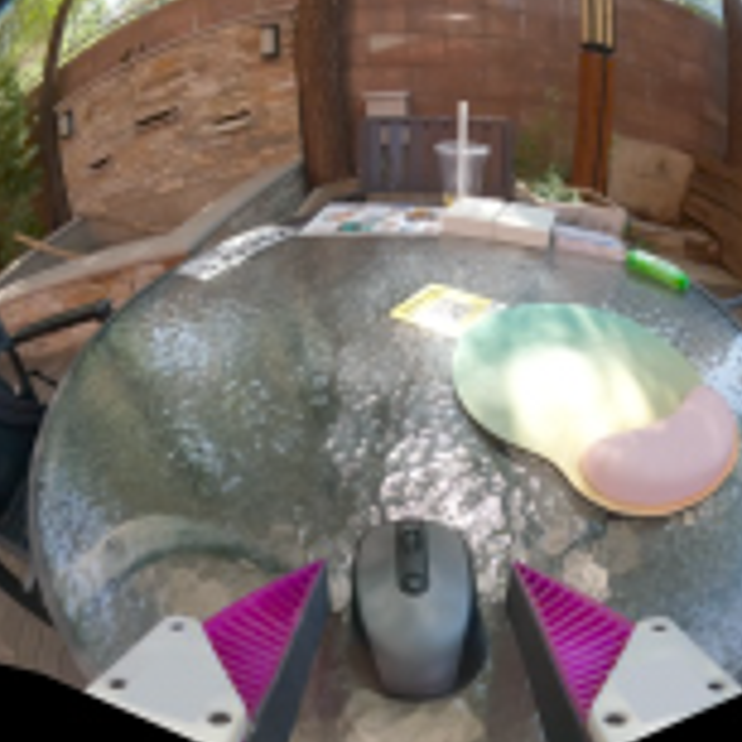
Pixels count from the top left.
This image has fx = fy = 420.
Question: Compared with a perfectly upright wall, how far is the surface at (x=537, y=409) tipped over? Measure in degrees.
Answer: Approx. 89 deg.

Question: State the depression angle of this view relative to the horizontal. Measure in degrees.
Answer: Approx. 37 deg.

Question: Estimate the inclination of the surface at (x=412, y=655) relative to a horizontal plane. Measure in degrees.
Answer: Approx. 30 deg.

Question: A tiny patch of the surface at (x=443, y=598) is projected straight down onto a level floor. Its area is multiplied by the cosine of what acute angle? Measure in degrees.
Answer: Approx. 8 deg.

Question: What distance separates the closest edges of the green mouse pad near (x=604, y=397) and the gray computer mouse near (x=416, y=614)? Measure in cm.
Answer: Approx. 8.3 cm.

